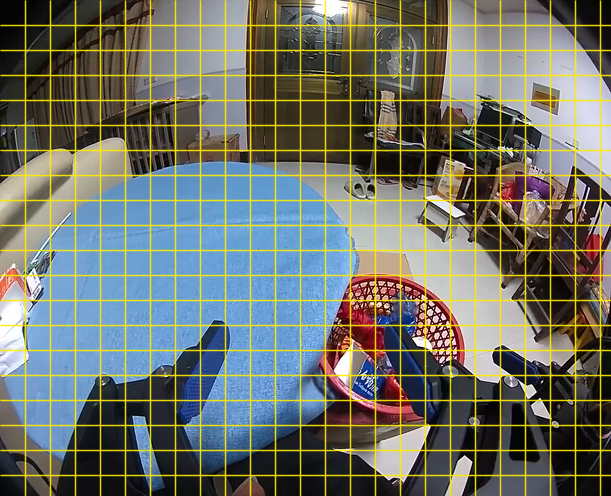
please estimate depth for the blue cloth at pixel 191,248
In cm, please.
33.8 cm.
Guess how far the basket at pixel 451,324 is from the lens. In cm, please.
34.9 cm.
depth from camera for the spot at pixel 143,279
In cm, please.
28.0 cm.
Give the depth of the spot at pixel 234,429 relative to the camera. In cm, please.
15.8 cm.
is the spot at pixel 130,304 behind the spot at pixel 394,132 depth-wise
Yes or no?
No.
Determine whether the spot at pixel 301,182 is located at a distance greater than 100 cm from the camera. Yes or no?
No.
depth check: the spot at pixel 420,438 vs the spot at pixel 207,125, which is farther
The spot at pixel 207,125.
